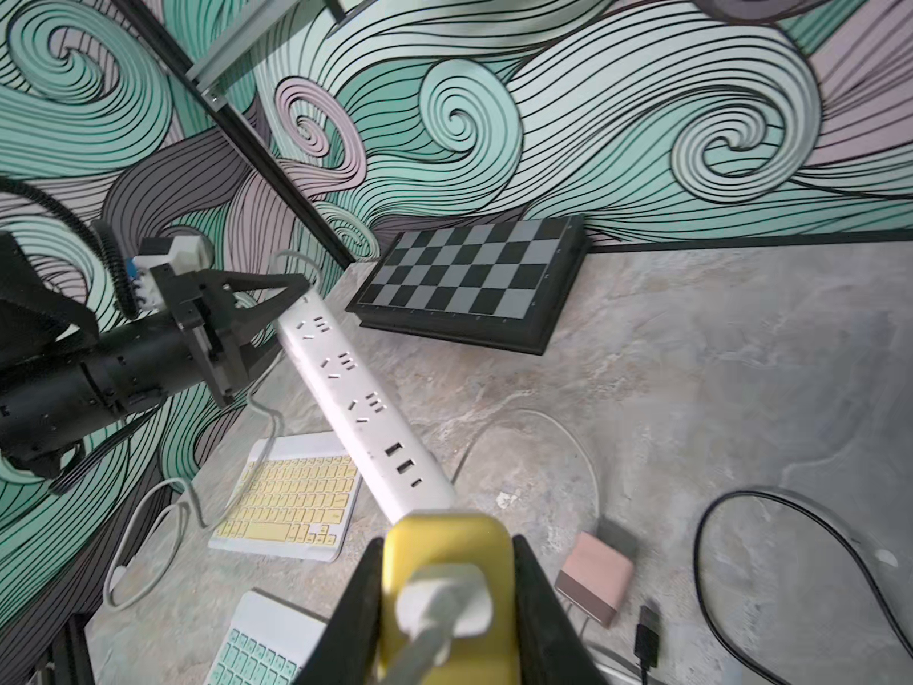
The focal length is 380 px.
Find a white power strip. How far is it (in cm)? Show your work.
Position in the image: (403, 474)
Endpoints: (332, 427), (388, 393)
Apparent span = √((388 − 332)² + (427 − 393)²) = 66 px
True span ≈ 4.7 cm
Depth = focal length × true span / apparent span = 380 × 4.7 / 66 = 27.1 cm
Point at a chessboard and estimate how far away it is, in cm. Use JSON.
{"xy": [471, 283], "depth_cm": 51.9}
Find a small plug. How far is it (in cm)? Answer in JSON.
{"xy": [646, 648], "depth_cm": 24.8}
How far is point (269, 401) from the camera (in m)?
0.689
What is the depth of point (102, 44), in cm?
56.0
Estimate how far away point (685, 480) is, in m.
0.299
